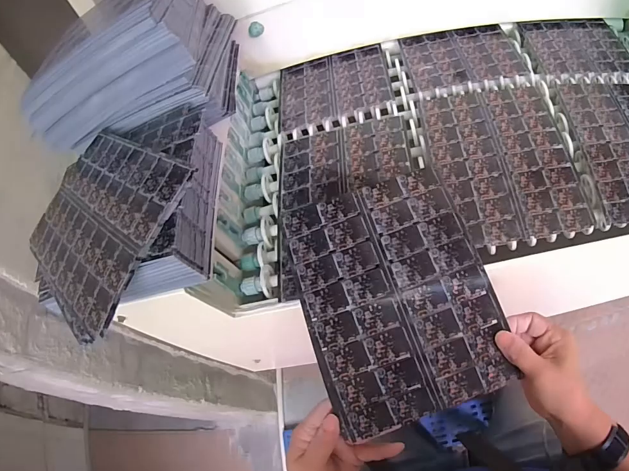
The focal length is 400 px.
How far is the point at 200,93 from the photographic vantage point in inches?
16.61

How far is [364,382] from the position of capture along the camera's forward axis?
13.12 inches

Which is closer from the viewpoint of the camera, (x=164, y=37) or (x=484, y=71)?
(x=164, y=37)

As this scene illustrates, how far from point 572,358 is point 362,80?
0.470m

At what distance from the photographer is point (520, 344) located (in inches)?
11.89

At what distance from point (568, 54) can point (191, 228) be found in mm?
567

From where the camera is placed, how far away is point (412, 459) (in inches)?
19.84

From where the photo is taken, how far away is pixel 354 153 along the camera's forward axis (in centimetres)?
49.7

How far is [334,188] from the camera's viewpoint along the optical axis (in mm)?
484

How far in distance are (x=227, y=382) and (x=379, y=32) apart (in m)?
0.972

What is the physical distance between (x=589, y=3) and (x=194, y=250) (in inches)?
27.43

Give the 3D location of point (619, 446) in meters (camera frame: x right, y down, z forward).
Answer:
(0.276, 0.201, 0.248)

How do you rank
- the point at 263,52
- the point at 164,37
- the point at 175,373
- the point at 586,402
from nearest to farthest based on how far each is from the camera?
the point at 586,402
the point at 164,37
the point at 263,52
the point at 175,373

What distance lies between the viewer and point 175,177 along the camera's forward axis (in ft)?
1.107

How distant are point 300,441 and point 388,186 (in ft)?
0.866

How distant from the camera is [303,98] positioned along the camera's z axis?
0.583m

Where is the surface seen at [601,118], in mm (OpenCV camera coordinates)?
(360, -164, 397)

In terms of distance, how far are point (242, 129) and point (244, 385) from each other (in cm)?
85.6

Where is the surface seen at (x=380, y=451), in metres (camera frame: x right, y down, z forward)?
(0.053, 0.200, 0.323)

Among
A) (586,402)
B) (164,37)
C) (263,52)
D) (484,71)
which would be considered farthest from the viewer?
(263,52)

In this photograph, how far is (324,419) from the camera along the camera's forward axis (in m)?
0.331

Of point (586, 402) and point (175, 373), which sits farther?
point (175, 373)

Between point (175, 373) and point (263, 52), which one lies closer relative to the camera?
point (263, 52)
